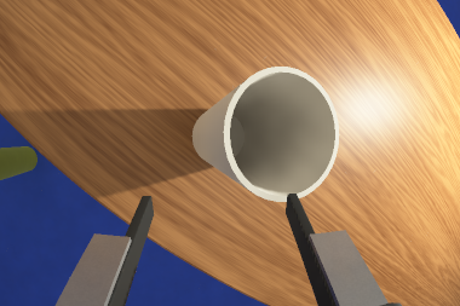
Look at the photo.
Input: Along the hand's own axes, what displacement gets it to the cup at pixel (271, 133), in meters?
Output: It's 0.039 m right, 0.008 m up and 0.081 m forward.
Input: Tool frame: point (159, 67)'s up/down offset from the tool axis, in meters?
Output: Just 0.053 m up.
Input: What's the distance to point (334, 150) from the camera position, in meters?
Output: It's roughly 0.147 m from the lens.
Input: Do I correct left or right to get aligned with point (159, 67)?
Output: Left, I think.
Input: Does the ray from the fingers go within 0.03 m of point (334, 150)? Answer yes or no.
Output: no
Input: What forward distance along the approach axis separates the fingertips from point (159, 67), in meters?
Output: 0.118 m more.
